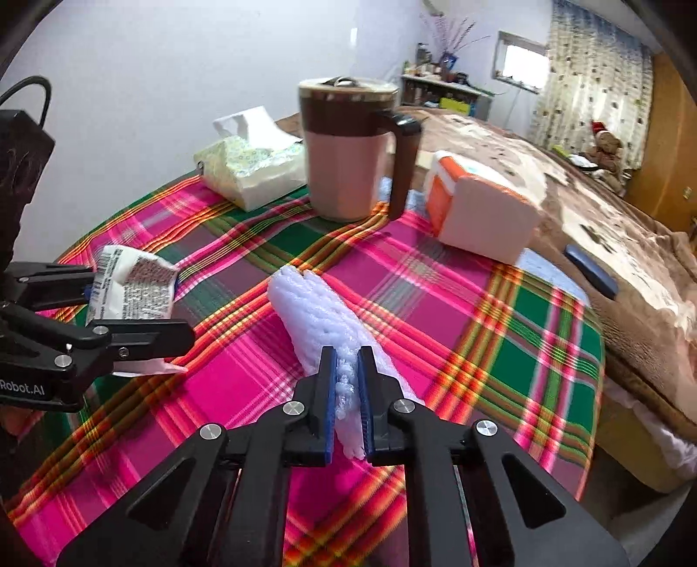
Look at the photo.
From where the picture was taken, pixel <208, 300> is about 19 cm away.
The distance from pixel <262, 75> to pixel <534, 424> is 155 cm.
A string stretched from pixel <539, 142> to pixel <333, 93> would measure 235 cm.
